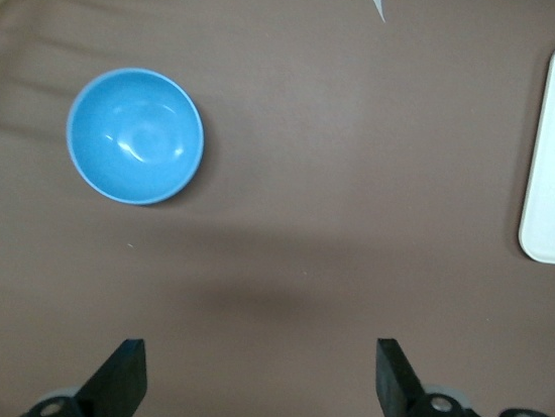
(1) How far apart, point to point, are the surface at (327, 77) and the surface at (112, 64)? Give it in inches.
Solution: From the surface at (327, 77) to the surface at (112, 64) it is 9.5 in.
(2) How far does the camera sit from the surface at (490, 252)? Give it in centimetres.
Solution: Relative to the camera, the surface at (490, 252) sits at a depth of 46.8 cm.
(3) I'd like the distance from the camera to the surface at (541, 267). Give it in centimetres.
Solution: The surface at (541, 267) appears at a camera distance of 47.1 cm.
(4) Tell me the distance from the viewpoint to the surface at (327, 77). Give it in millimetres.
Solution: The range from the camera to the surface at (327, 77) is 440 mm.
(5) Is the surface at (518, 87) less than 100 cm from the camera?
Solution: yes
